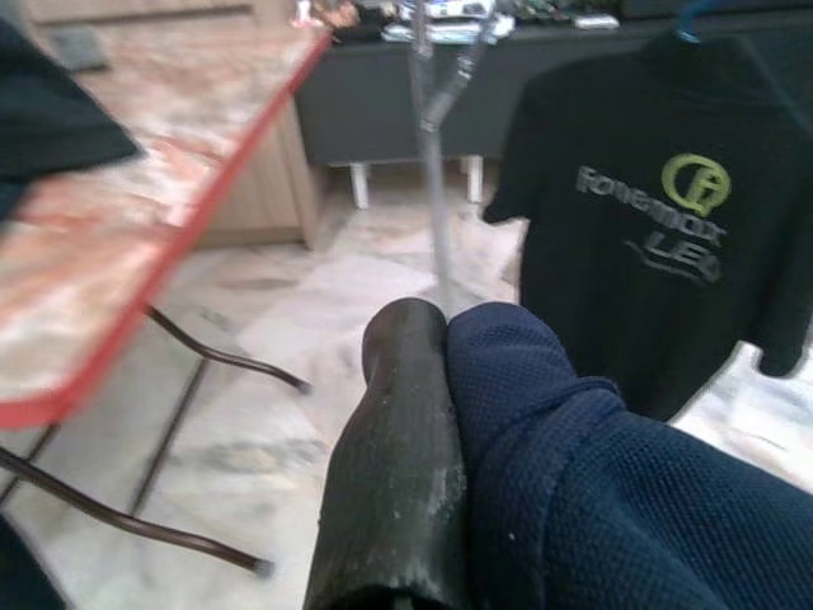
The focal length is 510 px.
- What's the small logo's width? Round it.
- 3 inches
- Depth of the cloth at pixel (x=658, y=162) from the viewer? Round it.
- 23 inches
